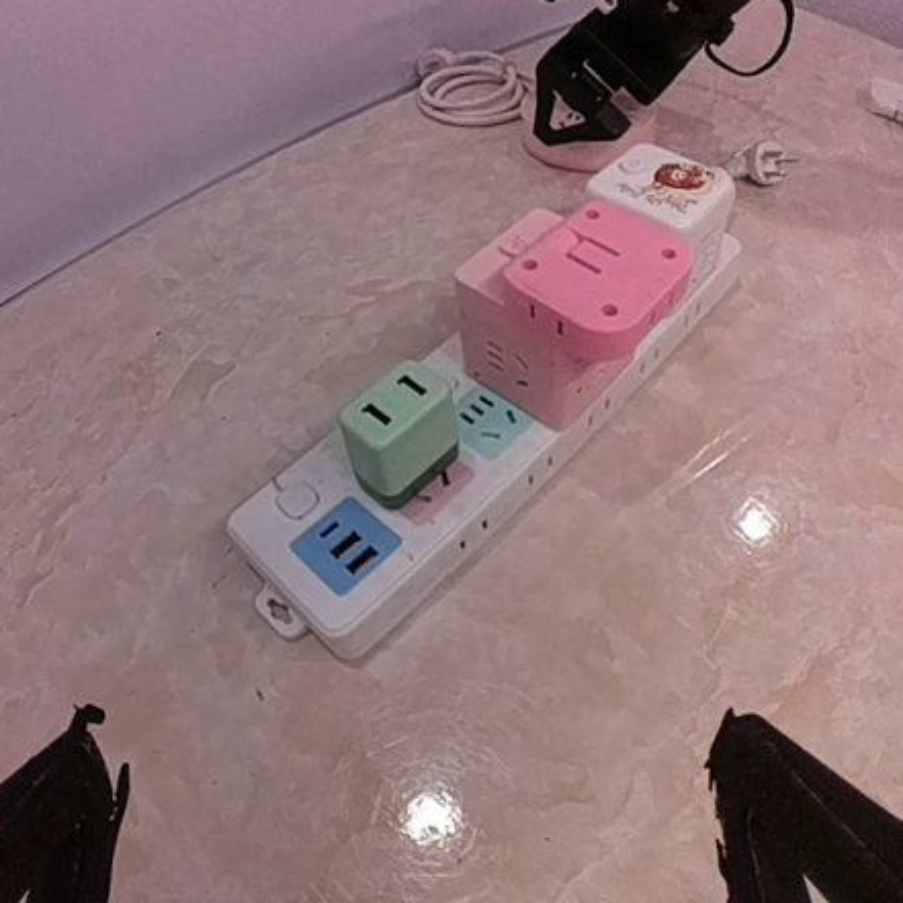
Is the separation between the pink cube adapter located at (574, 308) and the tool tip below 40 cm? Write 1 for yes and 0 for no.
1
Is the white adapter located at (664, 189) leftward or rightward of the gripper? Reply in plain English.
The white adapter located at (664, 189) is positioned to the gripper's right.
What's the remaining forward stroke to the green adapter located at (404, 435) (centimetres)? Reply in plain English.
Looking down the gripper's axis, the fingertips are behind the green adapter located at (404, 435) by 17.0 cm.
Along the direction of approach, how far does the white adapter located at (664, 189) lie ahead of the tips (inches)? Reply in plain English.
The forward distance from the fingertips along the approach axis to the white adapter located at (664, 189) is 10.1 in.
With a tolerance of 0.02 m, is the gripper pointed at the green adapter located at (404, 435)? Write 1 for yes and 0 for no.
0
